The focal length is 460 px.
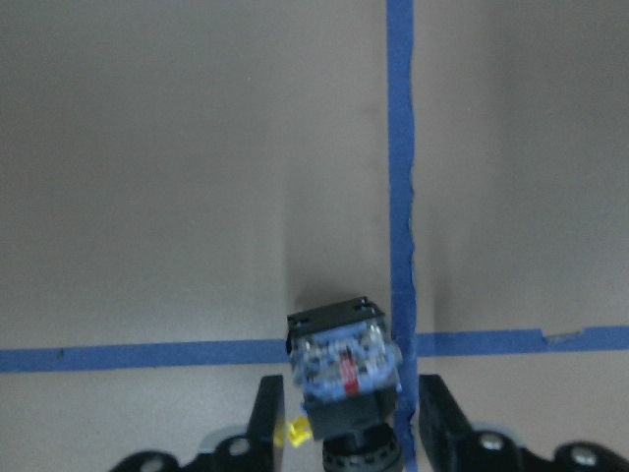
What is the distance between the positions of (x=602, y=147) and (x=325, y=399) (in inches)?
5.47

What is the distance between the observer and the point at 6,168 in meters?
0.177

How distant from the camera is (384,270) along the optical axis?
180 millimetres

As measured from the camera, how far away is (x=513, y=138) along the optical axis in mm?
172

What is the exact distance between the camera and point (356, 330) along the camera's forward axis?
14.7 centimetres

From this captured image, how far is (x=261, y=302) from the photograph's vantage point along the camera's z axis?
182 millimetres

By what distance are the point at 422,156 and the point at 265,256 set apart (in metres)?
0.071

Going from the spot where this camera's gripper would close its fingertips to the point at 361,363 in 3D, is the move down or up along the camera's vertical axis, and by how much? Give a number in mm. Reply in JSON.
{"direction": "up", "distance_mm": 18}

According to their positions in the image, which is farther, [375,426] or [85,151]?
[85,151]

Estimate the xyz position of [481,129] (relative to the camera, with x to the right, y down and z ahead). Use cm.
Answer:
(6.2, -4.1, 17.2)

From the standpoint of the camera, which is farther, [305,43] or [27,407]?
[27,407]

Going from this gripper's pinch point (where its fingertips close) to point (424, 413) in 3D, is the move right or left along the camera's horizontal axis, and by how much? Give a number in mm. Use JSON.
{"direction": "right", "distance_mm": 23}

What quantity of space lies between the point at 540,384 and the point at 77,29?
227 millimetres

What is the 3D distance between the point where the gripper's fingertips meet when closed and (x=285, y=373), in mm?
35

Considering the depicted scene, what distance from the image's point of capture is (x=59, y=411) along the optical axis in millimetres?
190

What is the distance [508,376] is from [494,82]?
0.379 ft

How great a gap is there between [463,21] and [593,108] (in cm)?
5.9

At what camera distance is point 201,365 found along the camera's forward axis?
7.29 inches

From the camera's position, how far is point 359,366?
14.3cm

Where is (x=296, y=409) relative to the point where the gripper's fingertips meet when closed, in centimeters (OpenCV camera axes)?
(-2.0, 1.3, 2.6)

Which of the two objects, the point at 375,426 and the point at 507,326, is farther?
the point at 507,326

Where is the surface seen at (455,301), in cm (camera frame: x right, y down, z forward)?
(5.5, 2.5, 18.1)

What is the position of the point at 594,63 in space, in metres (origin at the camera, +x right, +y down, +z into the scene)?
(0.103, -0.065, 0.168)

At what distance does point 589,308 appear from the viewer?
0.180 meters

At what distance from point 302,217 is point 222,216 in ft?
0.102
